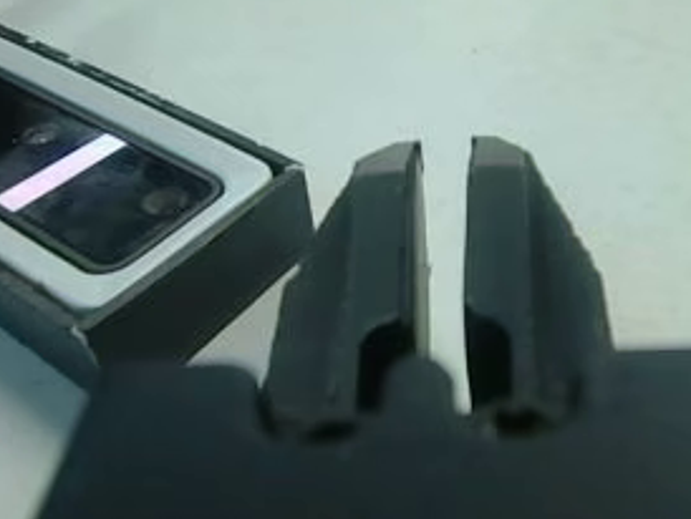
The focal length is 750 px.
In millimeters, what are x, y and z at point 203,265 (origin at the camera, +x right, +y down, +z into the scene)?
(-24, 1, 132)

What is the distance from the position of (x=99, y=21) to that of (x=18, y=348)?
0.126 meters

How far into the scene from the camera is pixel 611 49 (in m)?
0.199

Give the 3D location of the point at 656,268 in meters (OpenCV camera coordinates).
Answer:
(0.061, 0.002, 0.142)

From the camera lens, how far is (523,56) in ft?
0.659

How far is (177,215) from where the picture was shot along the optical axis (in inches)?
5.30

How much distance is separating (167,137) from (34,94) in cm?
3.7

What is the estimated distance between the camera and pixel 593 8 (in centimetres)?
21.5

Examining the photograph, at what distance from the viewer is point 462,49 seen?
20.6cm

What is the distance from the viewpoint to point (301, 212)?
5.77 inches

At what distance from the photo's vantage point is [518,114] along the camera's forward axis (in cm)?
18.2

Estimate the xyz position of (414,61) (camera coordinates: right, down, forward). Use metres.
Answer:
(0.019, -0.055, 0.203)

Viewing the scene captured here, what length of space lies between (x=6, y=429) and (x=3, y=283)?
0.079 ft

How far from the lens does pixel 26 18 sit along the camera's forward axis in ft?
0.780

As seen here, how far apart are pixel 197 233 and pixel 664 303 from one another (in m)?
0.086

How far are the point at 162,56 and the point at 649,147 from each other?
0.136m

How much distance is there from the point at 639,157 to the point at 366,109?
0.069 m

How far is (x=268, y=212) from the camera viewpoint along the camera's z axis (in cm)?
13.9
